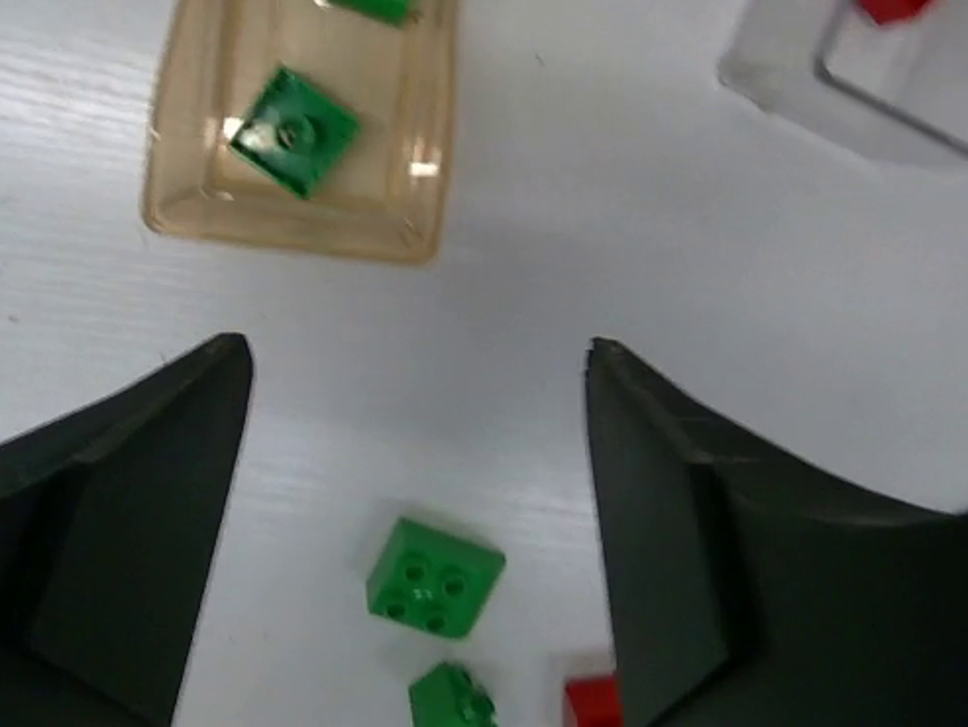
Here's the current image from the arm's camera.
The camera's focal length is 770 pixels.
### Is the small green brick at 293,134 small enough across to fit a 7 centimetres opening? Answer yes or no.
yes

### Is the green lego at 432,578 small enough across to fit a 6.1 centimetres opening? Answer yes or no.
yes

